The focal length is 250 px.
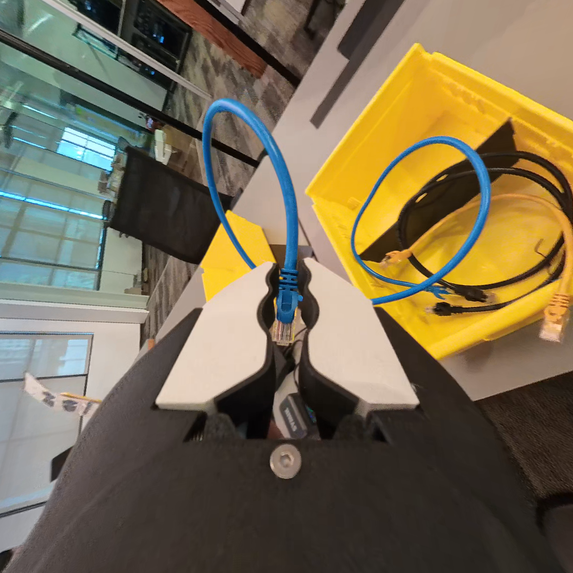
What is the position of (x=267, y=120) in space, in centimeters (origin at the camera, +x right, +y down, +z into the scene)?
(-16.8, -145.1, 220.6)

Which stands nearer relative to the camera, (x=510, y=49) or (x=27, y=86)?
(x=510, y=49)

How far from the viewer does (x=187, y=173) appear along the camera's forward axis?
146.65 inches

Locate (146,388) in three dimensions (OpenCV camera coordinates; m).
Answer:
(-0.036, 0.026, 0.066)

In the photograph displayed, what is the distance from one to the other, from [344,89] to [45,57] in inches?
61.35

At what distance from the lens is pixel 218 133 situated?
10.282 ft

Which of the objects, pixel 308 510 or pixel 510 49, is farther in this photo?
pixel 510 49

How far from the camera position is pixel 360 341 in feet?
0.262

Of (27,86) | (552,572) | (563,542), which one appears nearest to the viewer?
(552,572)

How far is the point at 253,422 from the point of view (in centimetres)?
43.5

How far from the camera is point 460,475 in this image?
50 millimetres

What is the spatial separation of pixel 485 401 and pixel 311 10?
7.880ft

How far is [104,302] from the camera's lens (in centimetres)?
451.2

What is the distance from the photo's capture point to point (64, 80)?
429.7 cm

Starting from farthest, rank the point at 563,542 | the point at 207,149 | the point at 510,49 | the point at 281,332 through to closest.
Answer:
the point at 563,542 > the point at 510,49 > the point at 207,149 > the point at 281,332

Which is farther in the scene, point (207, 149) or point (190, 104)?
point (190, 104)

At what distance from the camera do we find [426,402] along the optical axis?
0.207 feet

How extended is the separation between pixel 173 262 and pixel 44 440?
2.857 metres

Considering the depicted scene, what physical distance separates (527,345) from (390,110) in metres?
0.320

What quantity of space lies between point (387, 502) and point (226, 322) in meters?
0.063

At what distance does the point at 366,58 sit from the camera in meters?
0.482

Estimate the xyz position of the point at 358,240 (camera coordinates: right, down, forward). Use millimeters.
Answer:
(110, -71, 385)

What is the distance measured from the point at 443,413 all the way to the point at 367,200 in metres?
0.326
